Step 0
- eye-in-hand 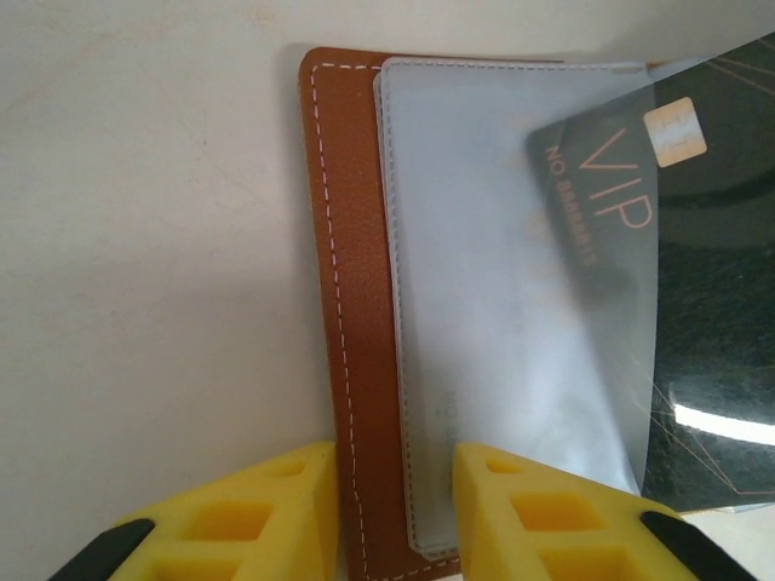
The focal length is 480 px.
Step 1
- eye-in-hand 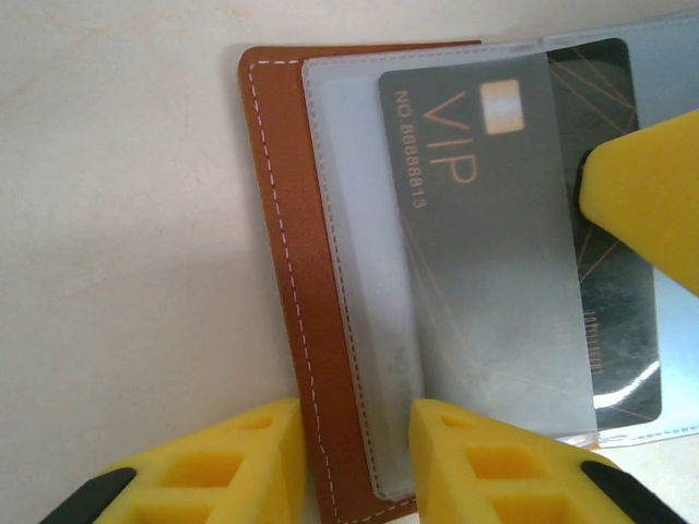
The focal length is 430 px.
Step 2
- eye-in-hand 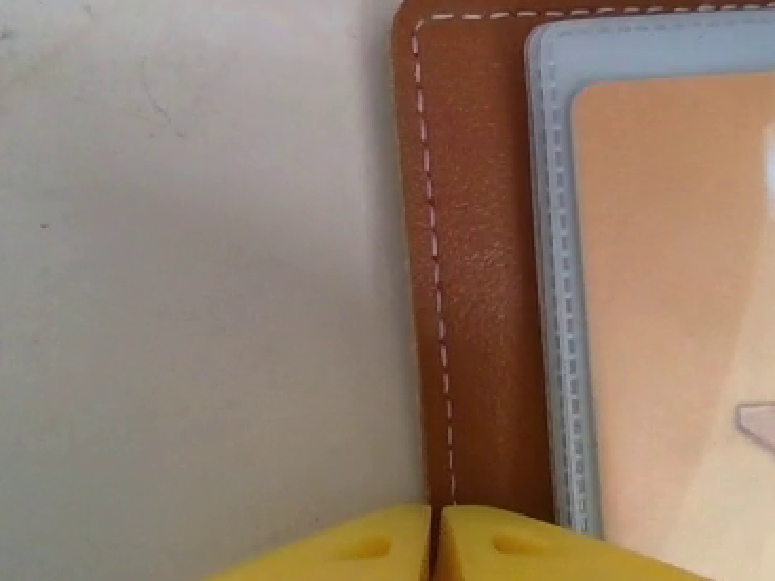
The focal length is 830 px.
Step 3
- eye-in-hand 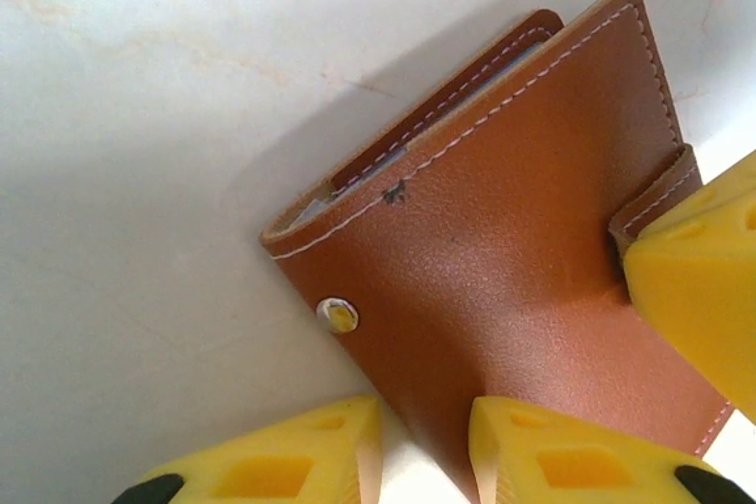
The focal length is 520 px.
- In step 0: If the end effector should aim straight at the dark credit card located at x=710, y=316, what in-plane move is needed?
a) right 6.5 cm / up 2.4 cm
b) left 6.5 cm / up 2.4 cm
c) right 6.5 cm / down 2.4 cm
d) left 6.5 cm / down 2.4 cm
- a
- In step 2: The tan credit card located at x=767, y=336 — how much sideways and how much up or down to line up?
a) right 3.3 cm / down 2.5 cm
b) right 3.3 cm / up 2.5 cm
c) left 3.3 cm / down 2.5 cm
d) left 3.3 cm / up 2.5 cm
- b
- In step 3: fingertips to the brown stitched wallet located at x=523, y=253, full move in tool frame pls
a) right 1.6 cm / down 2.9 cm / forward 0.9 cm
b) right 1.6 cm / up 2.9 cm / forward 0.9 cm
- b
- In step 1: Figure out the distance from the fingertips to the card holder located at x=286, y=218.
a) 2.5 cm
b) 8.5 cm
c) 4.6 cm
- c
